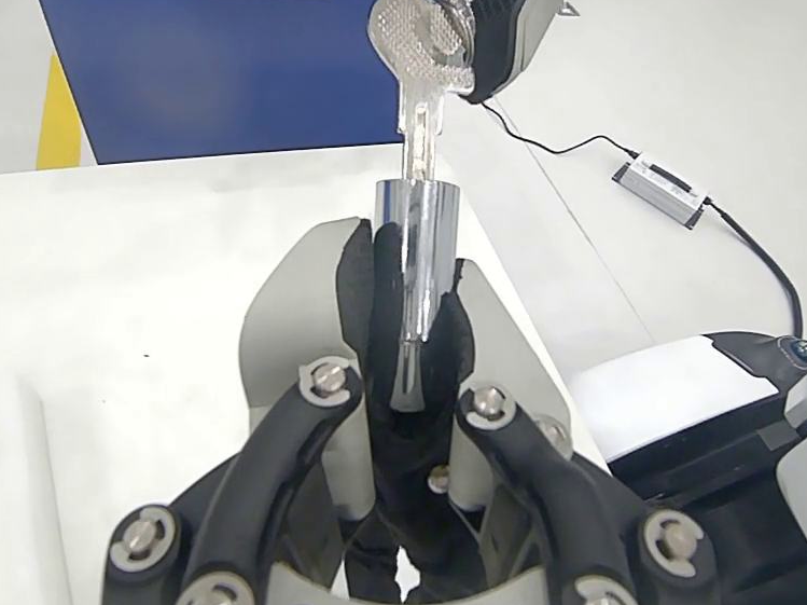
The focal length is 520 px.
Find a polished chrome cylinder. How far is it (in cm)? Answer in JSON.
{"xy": [426, 209], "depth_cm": 10.9}
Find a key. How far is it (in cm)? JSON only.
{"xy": [421, 39], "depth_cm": 11.7}
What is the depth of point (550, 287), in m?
1.370
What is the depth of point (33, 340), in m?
0.401
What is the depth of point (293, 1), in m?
0.526
